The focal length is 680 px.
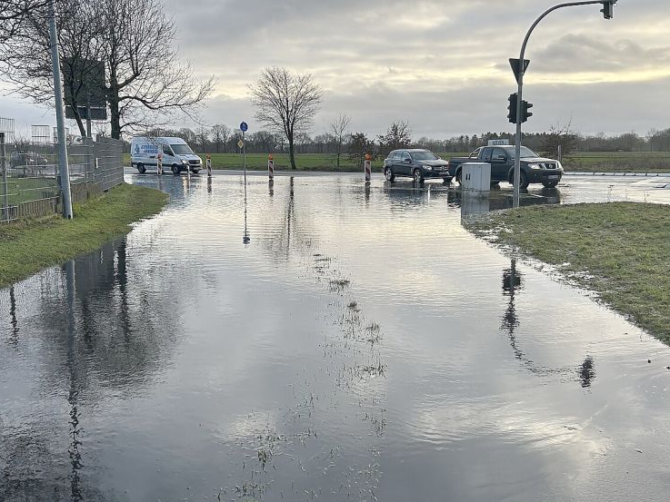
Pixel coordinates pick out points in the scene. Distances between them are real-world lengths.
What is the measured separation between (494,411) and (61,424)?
301 cm

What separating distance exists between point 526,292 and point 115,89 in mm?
26665

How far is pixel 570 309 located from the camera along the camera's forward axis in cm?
816

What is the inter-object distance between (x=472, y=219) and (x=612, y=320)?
10.5 m

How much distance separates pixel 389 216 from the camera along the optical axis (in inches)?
739

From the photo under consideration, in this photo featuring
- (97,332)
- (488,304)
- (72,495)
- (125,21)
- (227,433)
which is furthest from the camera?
(125,21)

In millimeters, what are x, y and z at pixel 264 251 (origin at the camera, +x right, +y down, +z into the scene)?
(-1298, 17, 12415)

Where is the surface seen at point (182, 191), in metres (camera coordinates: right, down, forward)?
(-6.62, -2.60, 29.33)

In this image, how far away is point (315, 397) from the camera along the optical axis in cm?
512

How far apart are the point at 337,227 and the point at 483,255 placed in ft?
16.2

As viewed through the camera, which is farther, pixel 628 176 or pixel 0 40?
pixel 628 176

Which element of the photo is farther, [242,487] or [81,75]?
[81,75]

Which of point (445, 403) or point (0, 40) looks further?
point (0, 40)

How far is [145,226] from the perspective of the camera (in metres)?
16.7

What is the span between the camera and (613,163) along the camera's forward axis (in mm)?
53406

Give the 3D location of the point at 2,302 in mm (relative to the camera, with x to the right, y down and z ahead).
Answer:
(-4123, 642, 8307)

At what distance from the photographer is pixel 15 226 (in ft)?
46.1

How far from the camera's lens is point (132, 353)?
620 centimetres

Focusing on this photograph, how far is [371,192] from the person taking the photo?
28.4m

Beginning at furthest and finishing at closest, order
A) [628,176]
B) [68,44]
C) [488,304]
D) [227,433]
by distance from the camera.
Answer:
[628,176]
[68,44]
[488,304]
[227,433]

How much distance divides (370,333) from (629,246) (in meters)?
7.50

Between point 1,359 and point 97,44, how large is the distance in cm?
2568

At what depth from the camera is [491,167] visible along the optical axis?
100 ft
